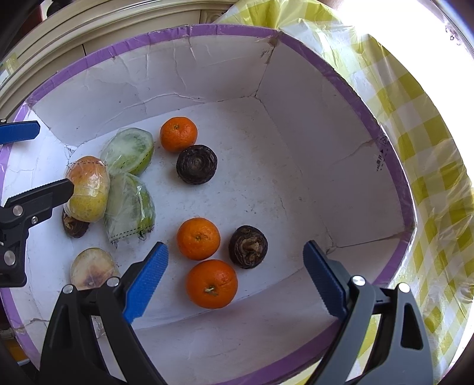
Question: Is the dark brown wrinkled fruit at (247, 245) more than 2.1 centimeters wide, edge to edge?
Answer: yes

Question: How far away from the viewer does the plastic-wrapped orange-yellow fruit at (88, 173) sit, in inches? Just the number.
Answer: 4.7

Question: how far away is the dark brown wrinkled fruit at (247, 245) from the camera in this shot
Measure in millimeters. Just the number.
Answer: 158

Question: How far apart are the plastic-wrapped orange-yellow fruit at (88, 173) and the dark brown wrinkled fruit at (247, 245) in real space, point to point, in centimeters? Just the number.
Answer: 15.7

